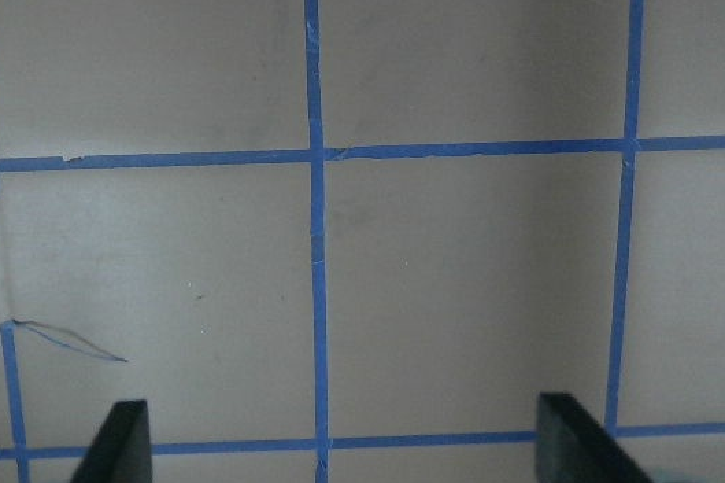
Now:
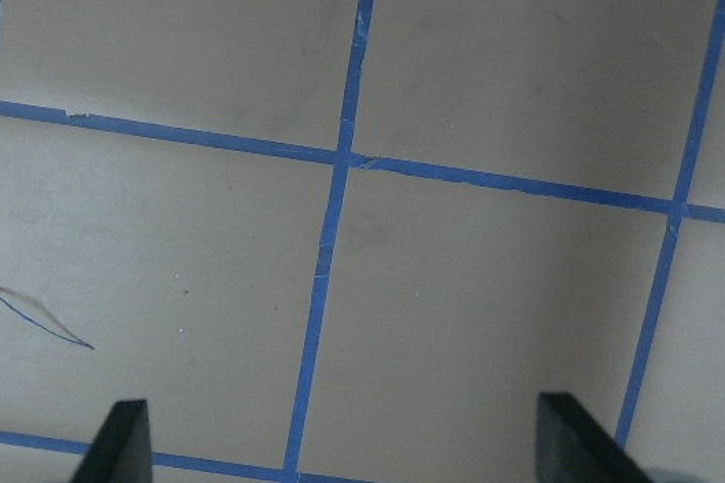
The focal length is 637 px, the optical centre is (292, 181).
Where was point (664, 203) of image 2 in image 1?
[616, 142]
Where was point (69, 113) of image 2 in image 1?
[66, 158]
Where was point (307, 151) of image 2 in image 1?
[284, 154]
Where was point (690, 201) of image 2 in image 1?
[639, 135]
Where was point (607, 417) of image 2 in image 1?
[598, 344]
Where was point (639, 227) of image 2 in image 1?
[597, 167]
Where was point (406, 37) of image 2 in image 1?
[354, 36]
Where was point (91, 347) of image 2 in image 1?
[125, 361]
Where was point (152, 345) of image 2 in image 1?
[179, 349]
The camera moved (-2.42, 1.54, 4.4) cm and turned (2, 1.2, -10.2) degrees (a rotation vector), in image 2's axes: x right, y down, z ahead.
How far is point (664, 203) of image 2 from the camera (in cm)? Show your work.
Match in image 1: (616, 142)
Lens distortion: small
Without the rotation = (616, 142) rotated by (-2, -1.2, 10.2) degrees = (599, 221)
Shift in x = 599 - 664 = -65 px
Pixels from centre = 599 - 292 = 307 px
Depth = (focal length * move right - pixels from centre * move ahead) / shift = (637 * (-2.42) - 307 * 4.4) / (-65) = (-1541.54 - 1350.8) / (-65) = -2892.34 / (-65) = 44.5 cm
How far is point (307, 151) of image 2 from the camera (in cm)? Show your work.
Match in image 1: (284, 154)
Lens distortion: small
Without the rotation = (284, 154) rotated by (-2, -1.2, 10.2) degrees = (274, 174)
Shift in x = 274 - 307 = -33 px
Pixels from centre = 274 - 292 = -18 px
Depth = (focal length * move right - pixels from centre * move ahead) / shift = (637 * (-2.42) - (-18) * 4.4) / (-33) = (-1541.54 - (-79.2)) / (-33) = -1462.34 / (-33) = 44.3 cm
